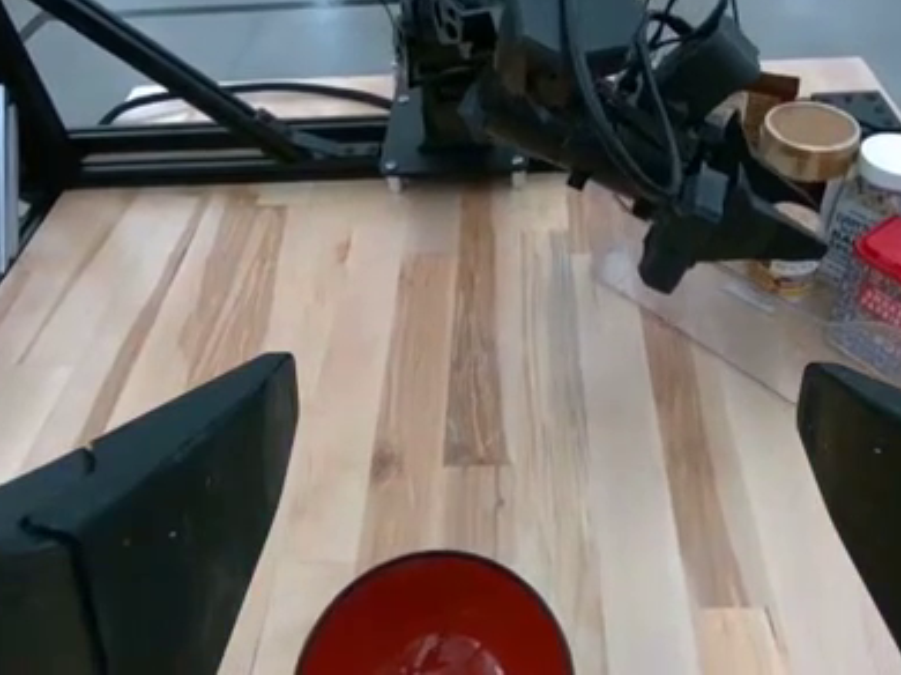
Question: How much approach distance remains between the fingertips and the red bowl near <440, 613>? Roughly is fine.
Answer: Approx. 17 centimeters.

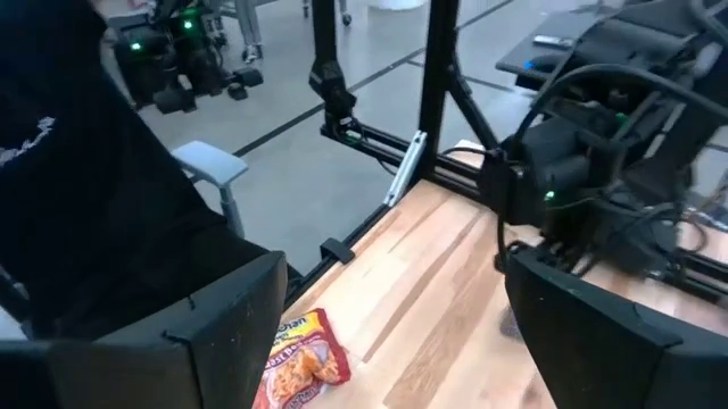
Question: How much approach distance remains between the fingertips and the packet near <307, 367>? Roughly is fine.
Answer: Approx. 25 centimeters.

